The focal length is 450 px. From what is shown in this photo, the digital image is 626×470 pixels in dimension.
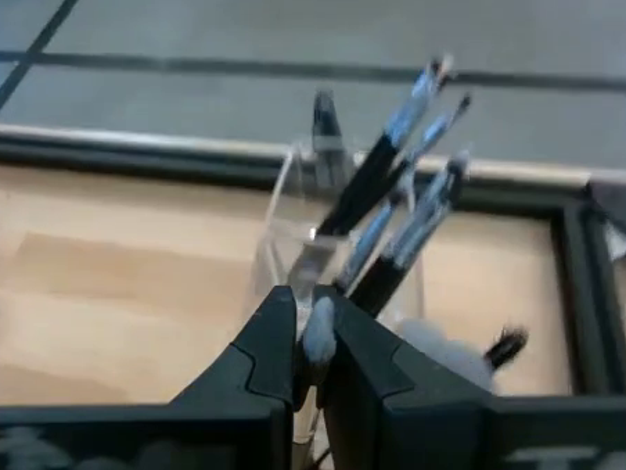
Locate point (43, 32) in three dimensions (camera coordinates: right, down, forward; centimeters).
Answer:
(-112.7, -84.9, 176.2)

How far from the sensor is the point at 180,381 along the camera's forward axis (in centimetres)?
24.7

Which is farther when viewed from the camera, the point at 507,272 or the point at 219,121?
the point at 219,121

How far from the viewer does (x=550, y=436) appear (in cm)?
3.7

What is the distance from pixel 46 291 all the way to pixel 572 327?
31.0 cm

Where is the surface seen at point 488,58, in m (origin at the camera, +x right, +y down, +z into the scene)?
(0.599, -0.608, 1.609)

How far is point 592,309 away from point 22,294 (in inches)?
13.08

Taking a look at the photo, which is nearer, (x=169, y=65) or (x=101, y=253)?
(x=101, y=253)

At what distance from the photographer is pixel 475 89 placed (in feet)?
5.03

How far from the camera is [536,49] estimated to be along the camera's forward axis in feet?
5.34

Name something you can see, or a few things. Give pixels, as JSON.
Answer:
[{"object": "brush", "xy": [315, 333]}, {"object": "cup", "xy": [342, 254]}]

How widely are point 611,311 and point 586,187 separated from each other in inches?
3.13

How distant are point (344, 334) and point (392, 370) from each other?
0.046 feet

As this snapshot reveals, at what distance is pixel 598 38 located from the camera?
1.65 metres

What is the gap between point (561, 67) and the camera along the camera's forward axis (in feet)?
5.19

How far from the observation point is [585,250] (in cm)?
26.9

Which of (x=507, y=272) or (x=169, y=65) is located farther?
(x=169, y=65)

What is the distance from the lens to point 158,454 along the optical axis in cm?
3.3
